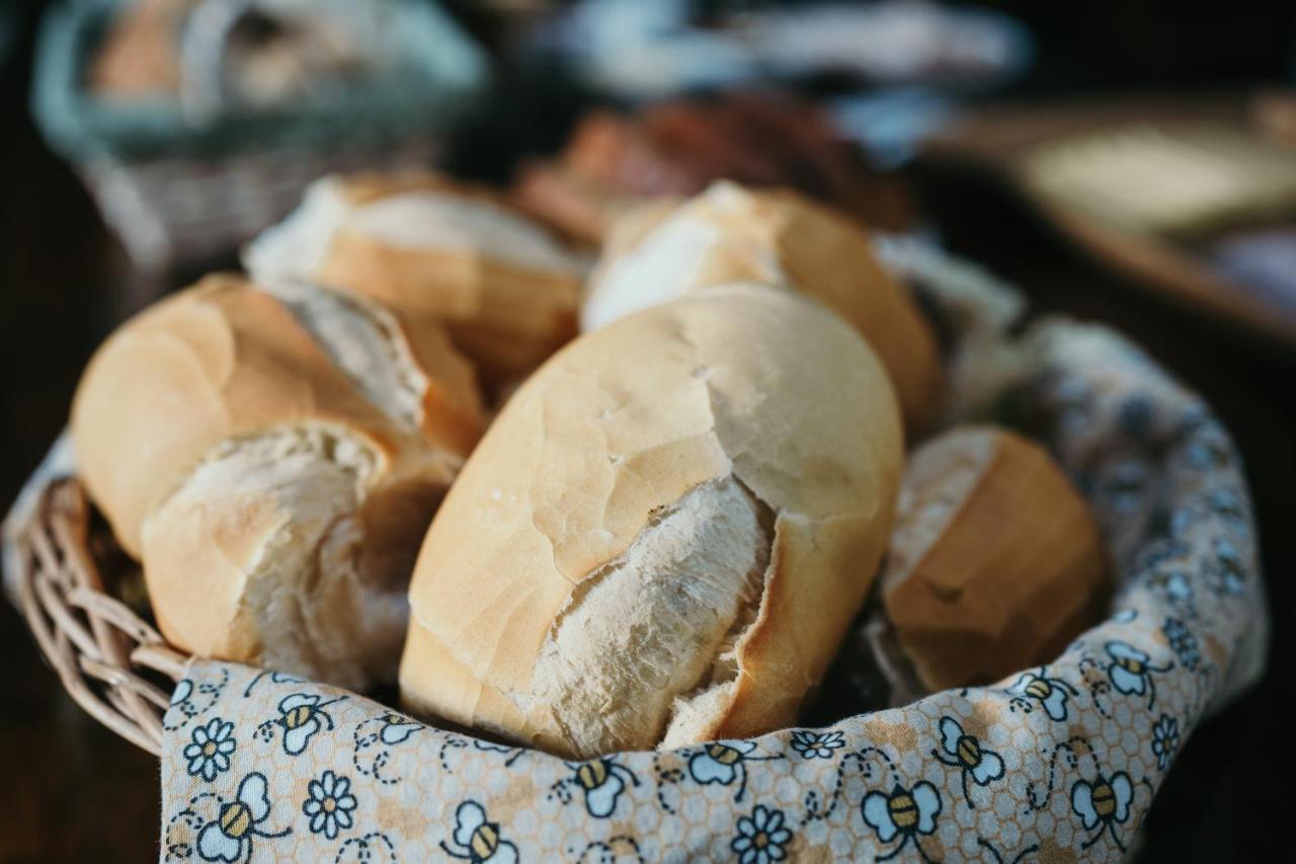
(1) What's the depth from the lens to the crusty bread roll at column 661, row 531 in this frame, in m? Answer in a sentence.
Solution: The distance from the camera to the crusty bread roll at column 661, row 531 is 0.264 m.
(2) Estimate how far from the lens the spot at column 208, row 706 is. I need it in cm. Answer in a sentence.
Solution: The spot at column 208, row 706 lies at roughly 25.8 cm from the camera.
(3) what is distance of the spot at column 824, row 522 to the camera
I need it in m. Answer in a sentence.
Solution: From where the picture was taken, the spot at column 824, row 522 is about 0.273 m away.
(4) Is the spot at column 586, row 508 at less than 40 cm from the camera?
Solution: Yep.
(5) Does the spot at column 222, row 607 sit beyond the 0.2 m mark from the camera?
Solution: Yep.
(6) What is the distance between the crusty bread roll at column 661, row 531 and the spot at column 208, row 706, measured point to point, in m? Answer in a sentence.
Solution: The straight-line distance between the crusty bread roll at column 661, row 531 and the spot at column 208, row 706 is 0.092 m.
